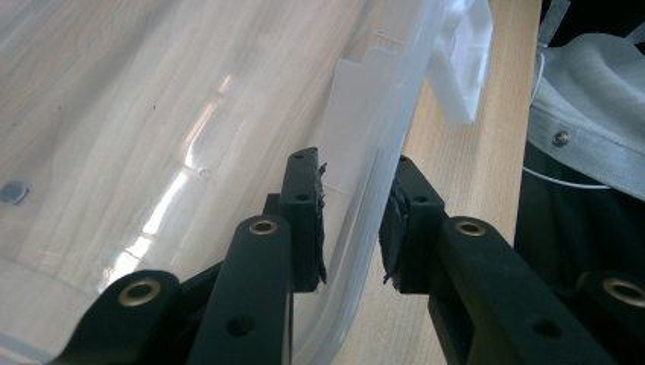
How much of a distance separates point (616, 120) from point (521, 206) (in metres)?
0.082

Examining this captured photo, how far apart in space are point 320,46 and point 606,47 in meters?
0.221

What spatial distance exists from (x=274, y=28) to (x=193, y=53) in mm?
56

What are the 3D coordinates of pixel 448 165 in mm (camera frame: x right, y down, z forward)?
(75, -11, 198)

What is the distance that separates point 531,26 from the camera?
0.255 meters

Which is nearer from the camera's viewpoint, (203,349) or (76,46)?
(203,349)

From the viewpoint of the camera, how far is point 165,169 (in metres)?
0.175

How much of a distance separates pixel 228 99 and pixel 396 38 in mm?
125

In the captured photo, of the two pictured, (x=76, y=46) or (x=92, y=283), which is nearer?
(x=92, y=283)

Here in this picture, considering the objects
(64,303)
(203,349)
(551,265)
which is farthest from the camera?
(551,265)

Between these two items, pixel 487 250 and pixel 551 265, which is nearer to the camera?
pixel 487 250

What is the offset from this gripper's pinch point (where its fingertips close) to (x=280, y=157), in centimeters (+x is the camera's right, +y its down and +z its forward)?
(-2.8, -0.9, 7.8)

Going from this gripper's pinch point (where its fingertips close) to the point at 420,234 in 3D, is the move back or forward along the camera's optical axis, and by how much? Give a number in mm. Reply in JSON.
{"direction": "back", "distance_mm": 26}

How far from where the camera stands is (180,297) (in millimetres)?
62

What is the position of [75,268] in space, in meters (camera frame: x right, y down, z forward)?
(-0.115, 0.040, 0.152)

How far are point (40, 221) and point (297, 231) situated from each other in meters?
0.150

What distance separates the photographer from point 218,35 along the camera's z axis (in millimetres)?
214

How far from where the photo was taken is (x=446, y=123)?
0.685ft

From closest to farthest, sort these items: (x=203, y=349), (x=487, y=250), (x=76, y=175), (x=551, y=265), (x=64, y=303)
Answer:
(x=203, y=349), (x=487, y=250), (x=64, y=303), (x=76, y=175), (x=551, y=265)

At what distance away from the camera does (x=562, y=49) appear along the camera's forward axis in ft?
0.861

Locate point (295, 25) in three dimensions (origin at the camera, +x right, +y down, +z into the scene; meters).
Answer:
(-0.018, -0.108, 0.225)

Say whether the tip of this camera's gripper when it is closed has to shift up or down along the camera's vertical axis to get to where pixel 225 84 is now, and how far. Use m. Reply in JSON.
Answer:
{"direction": "up", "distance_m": 0.055}

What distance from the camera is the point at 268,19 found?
0.738 feet

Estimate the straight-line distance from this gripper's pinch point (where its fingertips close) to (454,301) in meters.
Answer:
0.053

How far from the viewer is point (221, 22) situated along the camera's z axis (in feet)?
0.718

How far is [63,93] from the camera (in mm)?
185

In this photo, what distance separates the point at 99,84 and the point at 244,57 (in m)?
0.085
